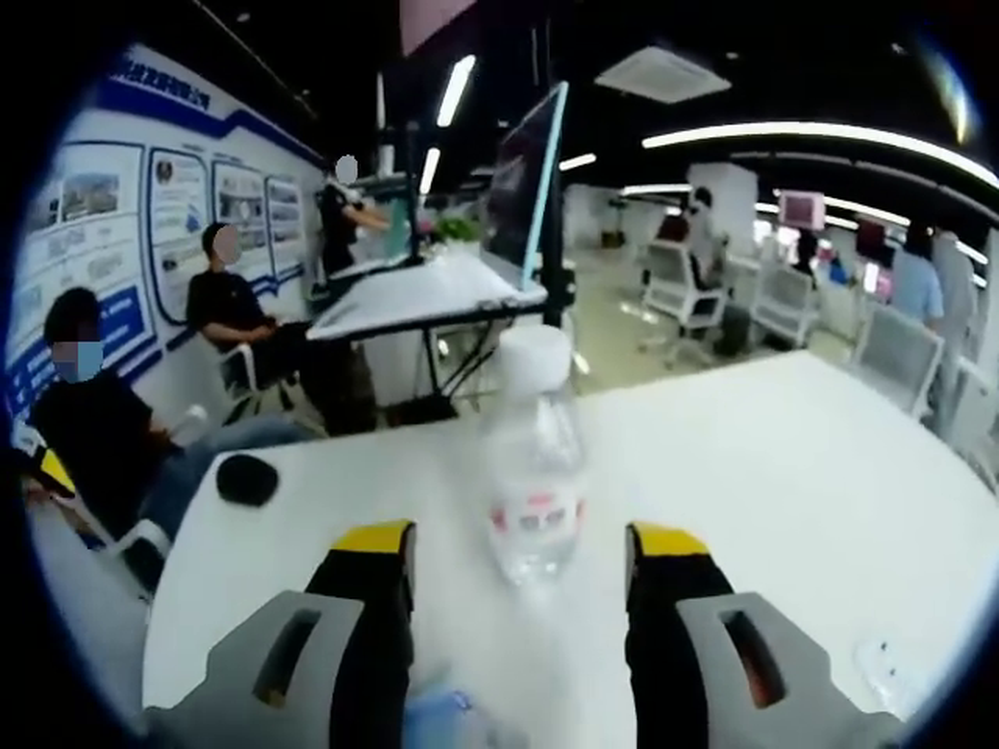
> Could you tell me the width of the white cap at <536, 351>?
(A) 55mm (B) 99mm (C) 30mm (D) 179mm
C
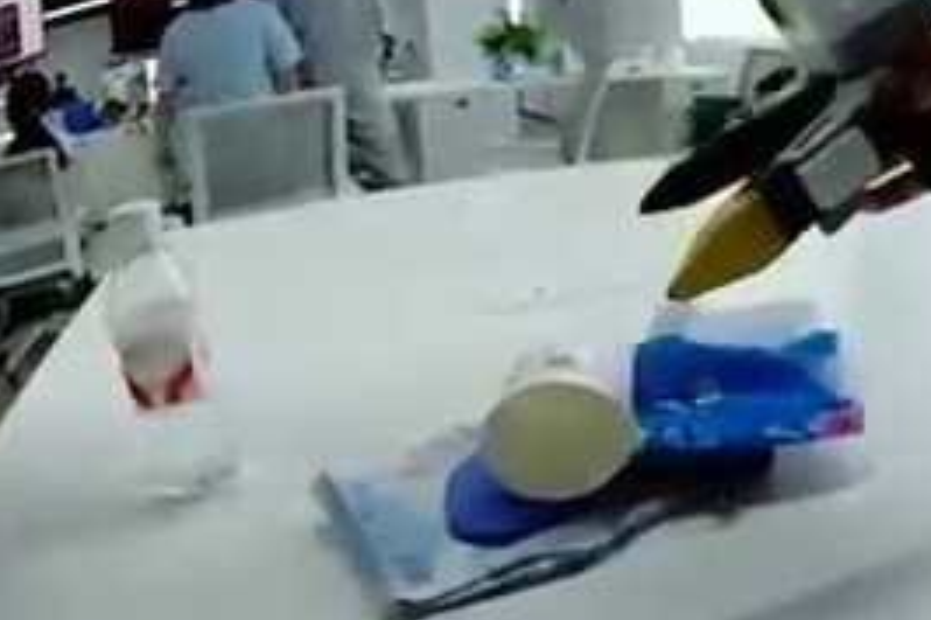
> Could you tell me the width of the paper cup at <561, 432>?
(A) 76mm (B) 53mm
A
